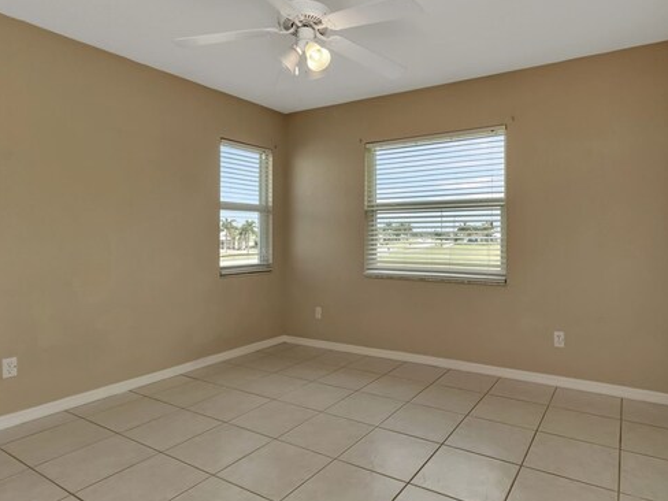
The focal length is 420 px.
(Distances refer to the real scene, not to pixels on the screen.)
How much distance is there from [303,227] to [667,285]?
3320 mm

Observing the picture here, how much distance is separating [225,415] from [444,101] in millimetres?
3113

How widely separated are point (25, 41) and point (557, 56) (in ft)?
12.1

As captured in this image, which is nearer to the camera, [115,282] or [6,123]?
[6,123]

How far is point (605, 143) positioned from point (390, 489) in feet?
9.14

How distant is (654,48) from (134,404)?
4.48m

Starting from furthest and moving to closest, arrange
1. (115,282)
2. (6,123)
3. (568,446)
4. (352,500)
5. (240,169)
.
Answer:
(240,169) → (115,282) → (6,123) → (568,446) → (352,500)

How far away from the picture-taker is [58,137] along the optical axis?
3004 millimetres

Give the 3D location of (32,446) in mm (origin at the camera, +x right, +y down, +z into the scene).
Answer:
(-1702, 1114, 2543)

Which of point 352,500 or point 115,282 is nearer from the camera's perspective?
point 352,500

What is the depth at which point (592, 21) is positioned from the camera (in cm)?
250

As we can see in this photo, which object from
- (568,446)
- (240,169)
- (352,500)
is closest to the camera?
(352,500)

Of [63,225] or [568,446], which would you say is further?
[63,225]

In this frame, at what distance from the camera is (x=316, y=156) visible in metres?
4.54

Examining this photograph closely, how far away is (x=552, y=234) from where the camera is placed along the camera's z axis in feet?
10.5

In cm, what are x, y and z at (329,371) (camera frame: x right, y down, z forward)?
(-3, 107, 374)

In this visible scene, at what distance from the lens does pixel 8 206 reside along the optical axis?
2.79m

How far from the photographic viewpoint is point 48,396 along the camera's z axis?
3004 mm

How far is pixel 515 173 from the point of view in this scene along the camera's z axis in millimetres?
3354

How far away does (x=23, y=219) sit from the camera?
9.38 ft

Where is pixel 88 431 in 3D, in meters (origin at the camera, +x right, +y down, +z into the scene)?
(-1.49, 1.11, 2.71)

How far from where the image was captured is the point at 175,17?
8.81ft

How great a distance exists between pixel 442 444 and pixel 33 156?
3148 mm
